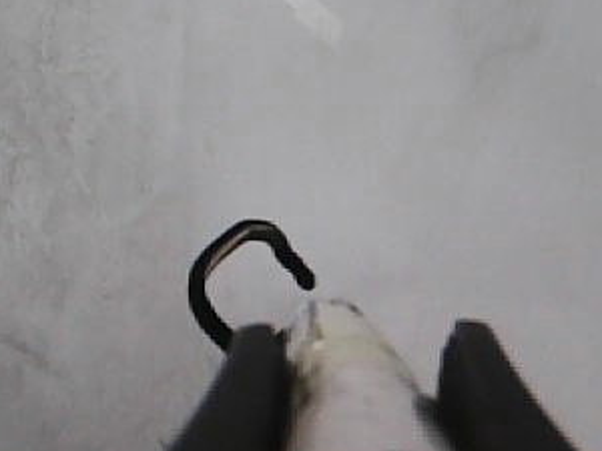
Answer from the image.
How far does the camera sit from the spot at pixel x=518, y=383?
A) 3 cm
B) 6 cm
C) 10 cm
C

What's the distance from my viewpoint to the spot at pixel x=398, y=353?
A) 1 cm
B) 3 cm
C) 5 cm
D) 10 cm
D

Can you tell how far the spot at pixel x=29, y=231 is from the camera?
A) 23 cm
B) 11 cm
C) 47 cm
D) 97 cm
A

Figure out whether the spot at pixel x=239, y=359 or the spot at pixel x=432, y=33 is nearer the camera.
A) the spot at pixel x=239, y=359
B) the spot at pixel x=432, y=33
A

